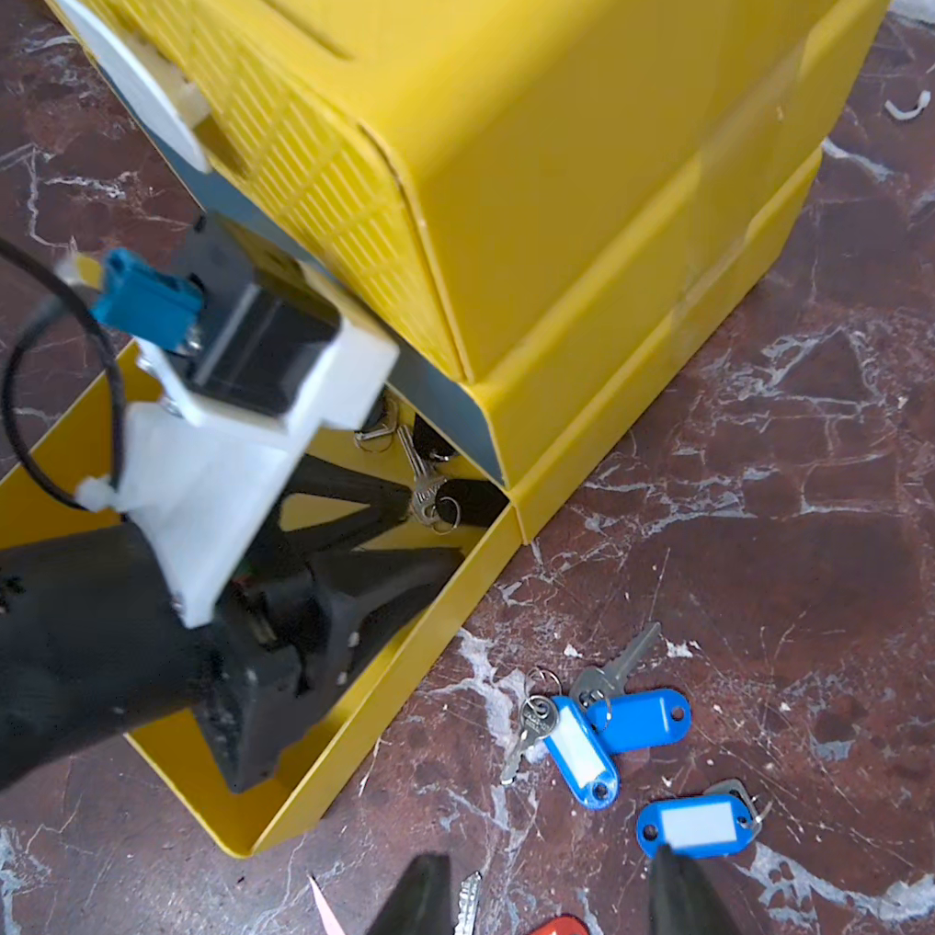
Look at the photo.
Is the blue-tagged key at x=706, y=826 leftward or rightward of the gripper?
right
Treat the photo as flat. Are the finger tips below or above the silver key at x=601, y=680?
below
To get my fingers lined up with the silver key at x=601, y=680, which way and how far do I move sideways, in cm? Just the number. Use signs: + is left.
-2.2
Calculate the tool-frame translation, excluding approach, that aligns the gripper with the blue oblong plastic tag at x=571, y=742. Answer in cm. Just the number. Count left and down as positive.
-0.8, 11.7
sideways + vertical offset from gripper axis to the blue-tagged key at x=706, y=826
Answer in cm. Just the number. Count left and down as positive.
-6.6, 13.9
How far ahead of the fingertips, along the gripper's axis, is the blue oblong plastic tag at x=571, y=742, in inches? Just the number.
5.7
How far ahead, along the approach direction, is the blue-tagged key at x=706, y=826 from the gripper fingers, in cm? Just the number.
12.3
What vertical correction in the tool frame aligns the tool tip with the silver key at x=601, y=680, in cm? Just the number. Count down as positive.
9.9
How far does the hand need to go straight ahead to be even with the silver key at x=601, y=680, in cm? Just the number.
16.4
